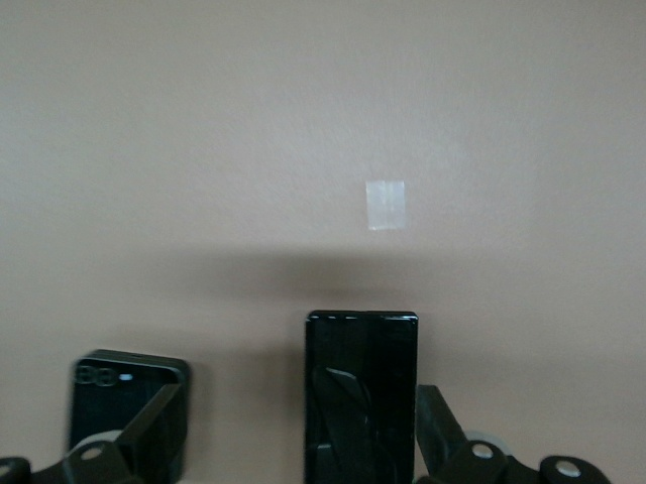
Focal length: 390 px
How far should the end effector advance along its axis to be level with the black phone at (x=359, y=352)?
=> The black phone at (x=359, y=352): 67 mm.
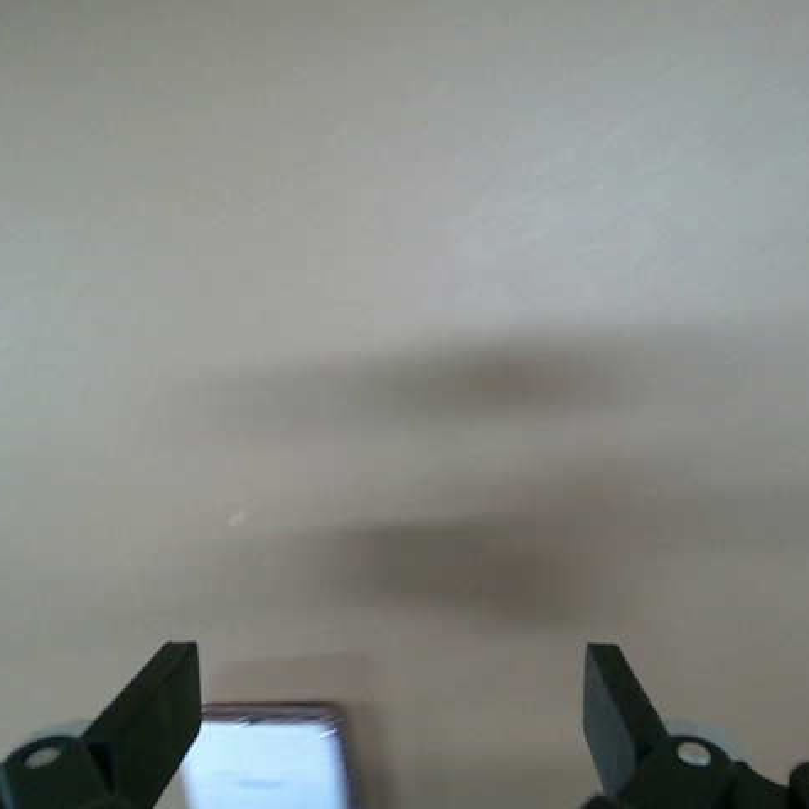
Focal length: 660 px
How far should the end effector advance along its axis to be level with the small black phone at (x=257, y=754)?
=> The small black phone at (x=257, y=754): 120 mm.
